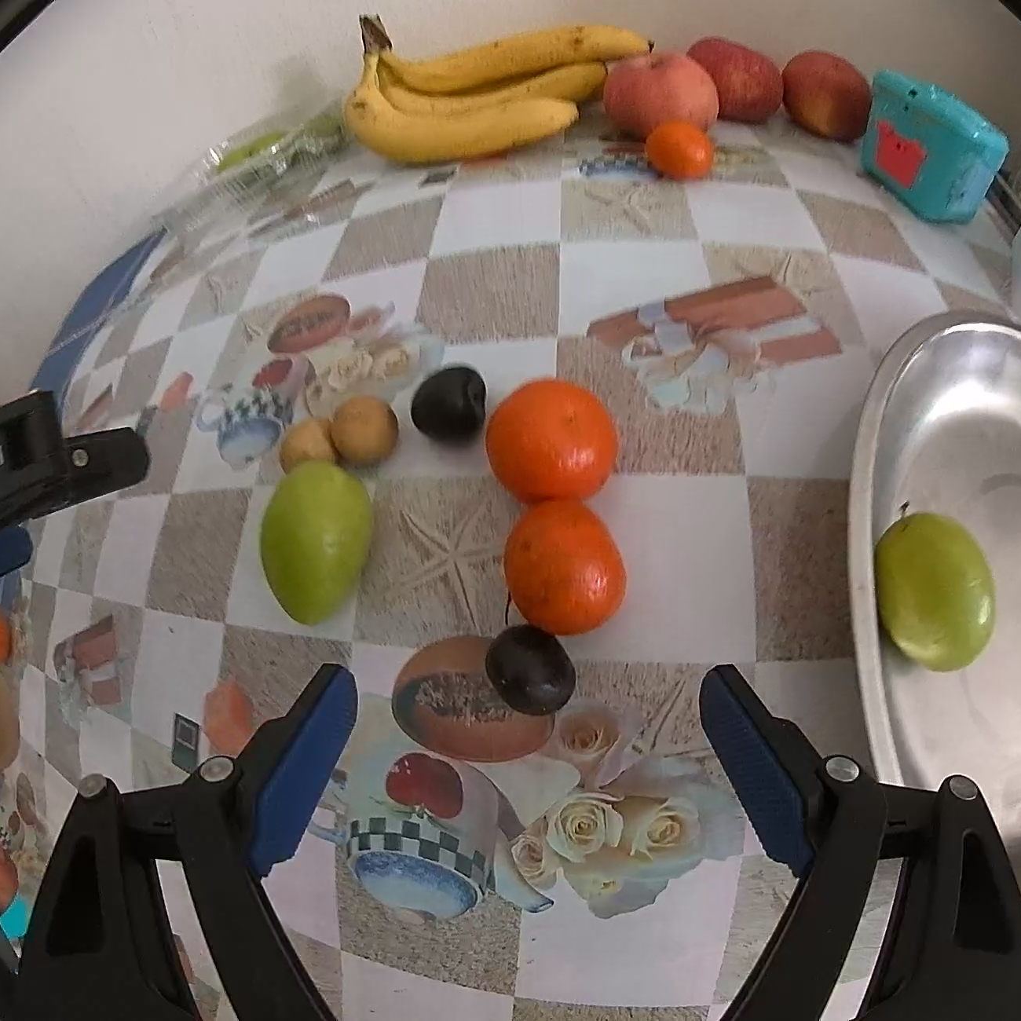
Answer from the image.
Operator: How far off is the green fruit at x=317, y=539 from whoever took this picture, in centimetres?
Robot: 13.8 cm
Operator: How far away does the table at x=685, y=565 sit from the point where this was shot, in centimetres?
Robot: 14.3 cm
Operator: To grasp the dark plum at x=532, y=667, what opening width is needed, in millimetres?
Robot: 21 mm
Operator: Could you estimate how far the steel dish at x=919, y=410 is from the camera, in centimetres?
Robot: 12.9 cm
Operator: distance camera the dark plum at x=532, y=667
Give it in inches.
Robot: 4.8 in
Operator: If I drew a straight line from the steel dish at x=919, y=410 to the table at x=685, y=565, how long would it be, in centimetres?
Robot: 11.2 cm
